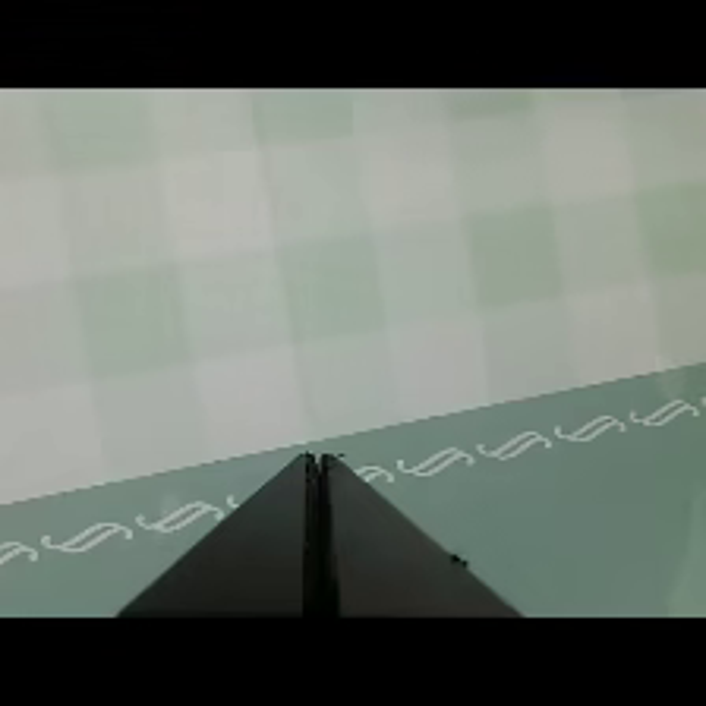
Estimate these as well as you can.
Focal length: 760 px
How far is the point at 67,178 from where the picture was taken?
0.281 metres

How far does the point at 263,127 lie from the point of view of this shot?
0.293 metres

What distance is the point at 427,247 from the camera at?
0.305 metres

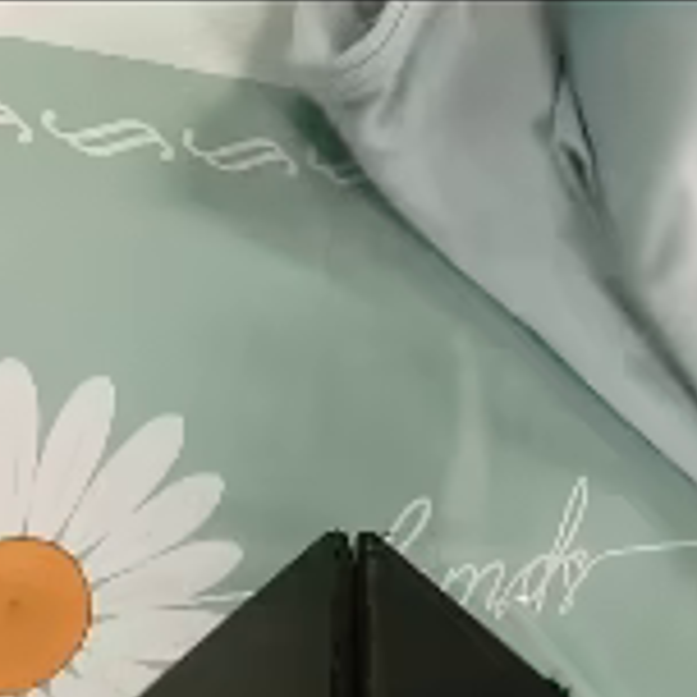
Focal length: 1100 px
How far is the point at 194,327 from where the picture was taken?
0.279 metres

How far does the point at 589,593 lie from the point of view of this shot?
0.360 metres

What distance is the point at 171,190 from the camera at?
0.274 metres

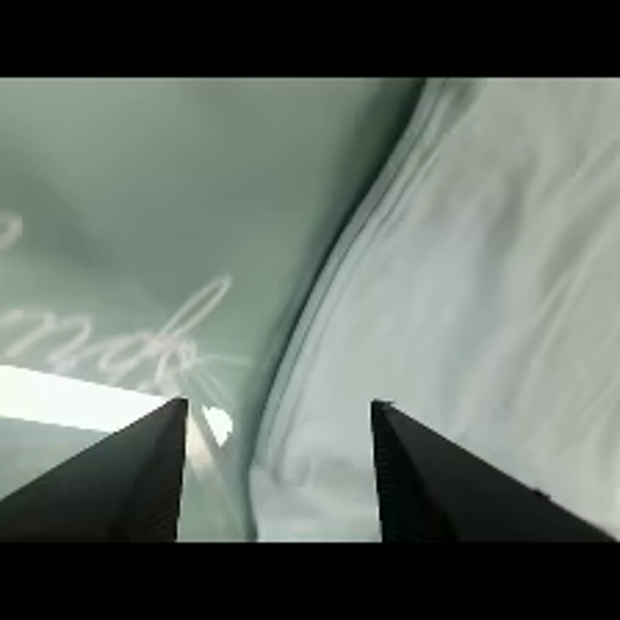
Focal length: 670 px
How far is the point at 278,120 from where the picture was taken?
0.187 metres

How far does the point at 45,258 lie from the point of view of this shot?
0.171 metres

What distance is the point at 602,447 from the camera at?
0.506 metres

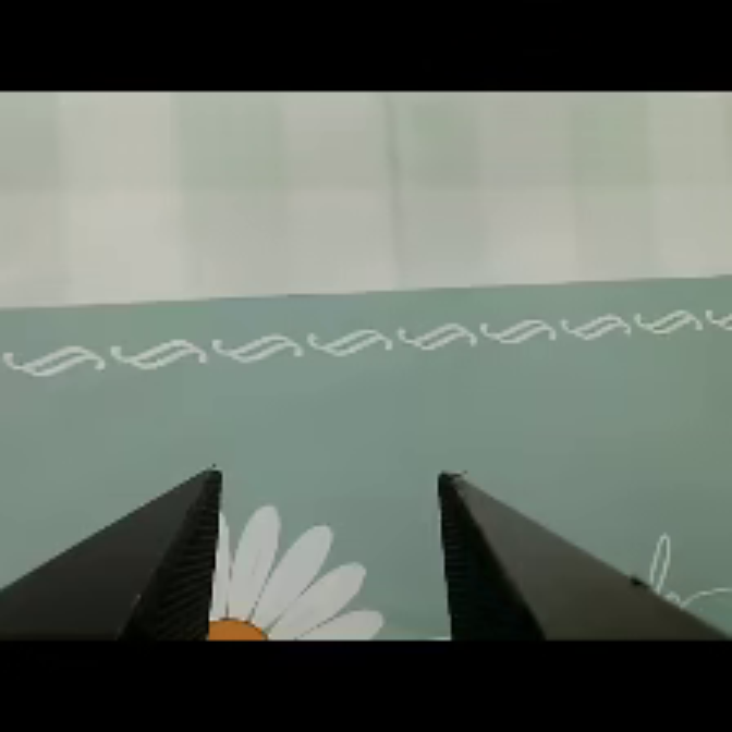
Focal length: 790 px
How far is the point at 632,119 from where the picture was taken?
0.324 metres

How far does the point at 589,390 lie from the point of view of this shot?
0.316 metres

What distance is the point at 446,151 from the camera at?
0.302 metres

